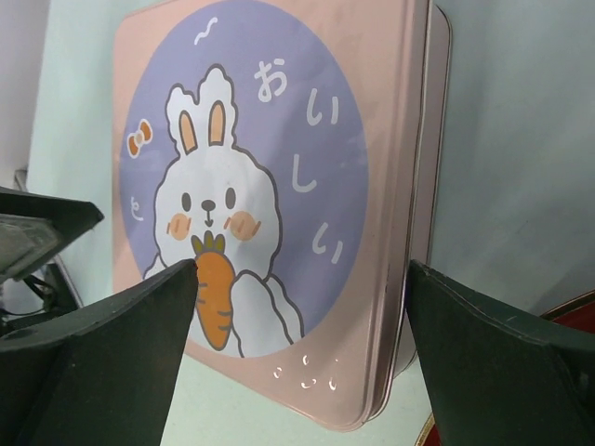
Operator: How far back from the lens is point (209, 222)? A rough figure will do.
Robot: Maybe 0.17 m.
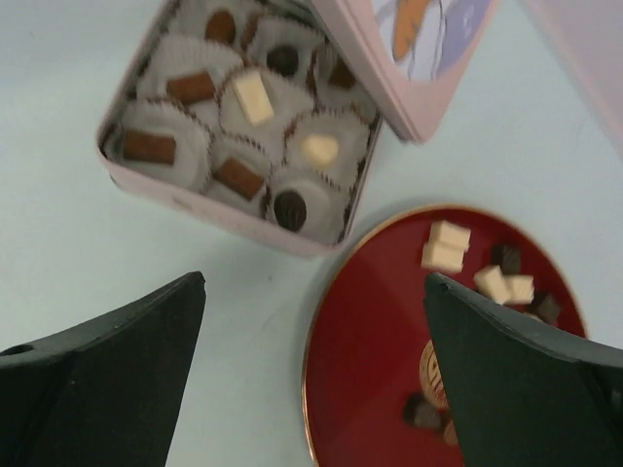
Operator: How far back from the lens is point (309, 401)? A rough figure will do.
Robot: Maybe 0.28 m.
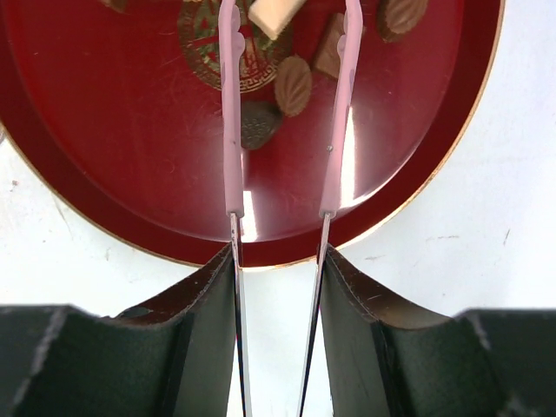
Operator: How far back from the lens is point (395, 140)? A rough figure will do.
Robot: Maybe 0.23 m.
